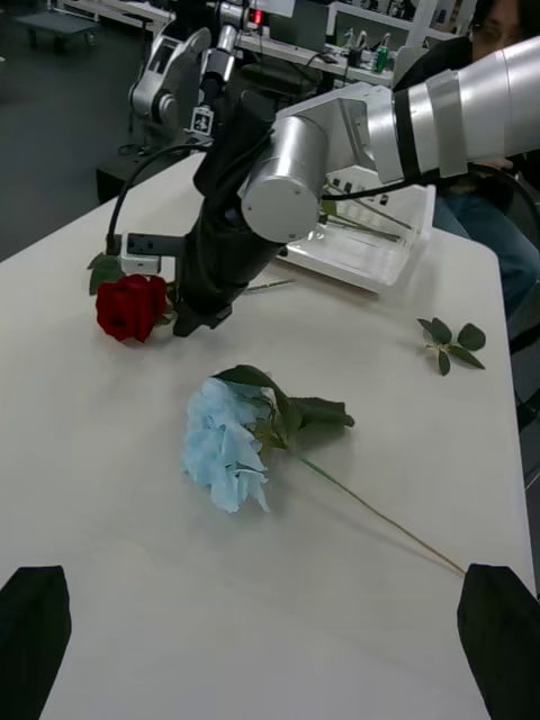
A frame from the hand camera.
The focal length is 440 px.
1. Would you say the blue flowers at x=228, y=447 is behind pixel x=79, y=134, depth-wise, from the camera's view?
Nope.
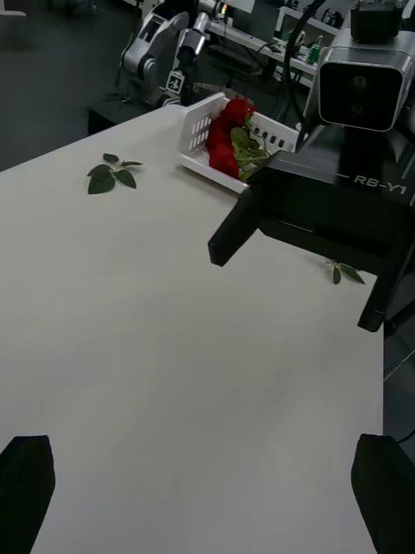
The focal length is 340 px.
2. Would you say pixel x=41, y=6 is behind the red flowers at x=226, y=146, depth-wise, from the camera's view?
Yep.
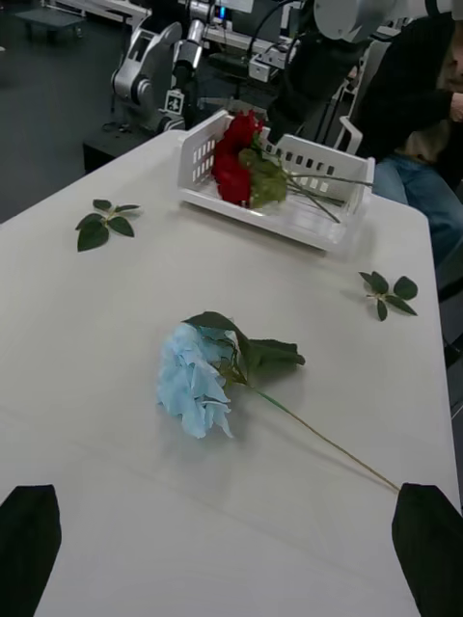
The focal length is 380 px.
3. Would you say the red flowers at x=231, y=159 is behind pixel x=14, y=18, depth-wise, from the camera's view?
Nope.
